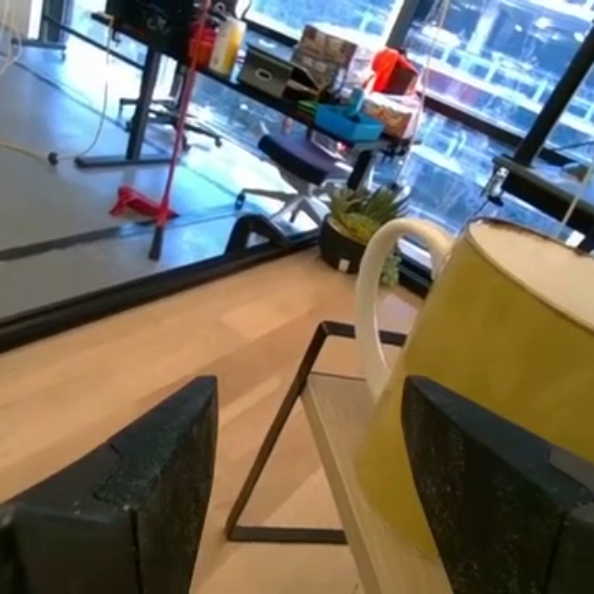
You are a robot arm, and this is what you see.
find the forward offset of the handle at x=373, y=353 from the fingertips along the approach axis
0.116 m from the fingertips.
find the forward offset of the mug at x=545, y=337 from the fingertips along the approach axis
0.043 m from the fingertips.
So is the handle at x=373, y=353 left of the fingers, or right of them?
It's right for the handle at x=373, y=353.
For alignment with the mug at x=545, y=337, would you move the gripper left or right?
That's right.
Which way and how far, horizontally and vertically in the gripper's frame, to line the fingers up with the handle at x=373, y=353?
The gripper should go 0.040 m to the right and 0.046 m down.
